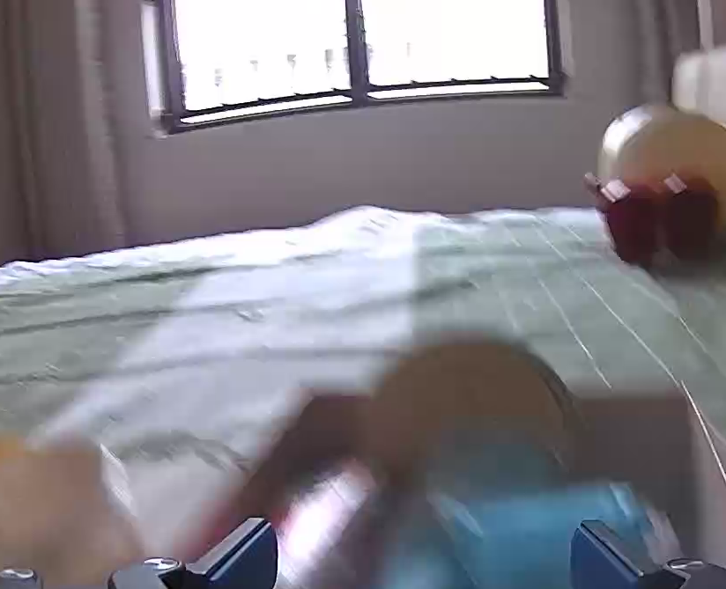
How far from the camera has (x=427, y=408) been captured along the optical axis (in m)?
0.286

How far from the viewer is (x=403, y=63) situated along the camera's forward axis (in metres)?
2.113

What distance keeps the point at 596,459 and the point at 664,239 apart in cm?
58.2

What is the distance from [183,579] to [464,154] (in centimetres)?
208.6

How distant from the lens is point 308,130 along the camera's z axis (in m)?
2.127

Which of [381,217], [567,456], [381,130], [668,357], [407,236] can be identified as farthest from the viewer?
[381,130]

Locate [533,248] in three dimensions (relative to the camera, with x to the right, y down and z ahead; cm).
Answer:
(23.4, -6.6, 89.0)

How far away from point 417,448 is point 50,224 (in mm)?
2237

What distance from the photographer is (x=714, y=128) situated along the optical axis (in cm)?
78.4

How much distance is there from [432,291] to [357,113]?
1.498 m

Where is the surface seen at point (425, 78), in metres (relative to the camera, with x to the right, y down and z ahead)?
(0.198, -0.725, 2.111)

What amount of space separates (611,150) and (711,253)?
21.5 centimetres

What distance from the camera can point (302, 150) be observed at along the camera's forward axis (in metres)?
2.139

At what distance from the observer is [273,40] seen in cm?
214.3

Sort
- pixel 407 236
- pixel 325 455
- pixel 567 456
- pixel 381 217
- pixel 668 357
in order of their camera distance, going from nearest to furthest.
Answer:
pixel 567 456
pixel 325 455
pixel 668 357
pixel 407 236
pixel 381 217

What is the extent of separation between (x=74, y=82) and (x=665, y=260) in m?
2.004

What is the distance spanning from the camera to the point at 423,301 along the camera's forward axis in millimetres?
701

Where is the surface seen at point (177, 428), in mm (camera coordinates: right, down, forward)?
(-135, 94, 456)

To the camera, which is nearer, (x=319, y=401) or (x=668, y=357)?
(x=319, y=401)

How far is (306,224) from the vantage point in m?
2.175

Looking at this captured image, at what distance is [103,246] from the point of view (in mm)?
2167

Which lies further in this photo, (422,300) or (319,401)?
(422,300)

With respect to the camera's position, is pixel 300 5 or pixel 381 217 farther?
pixel 300 5
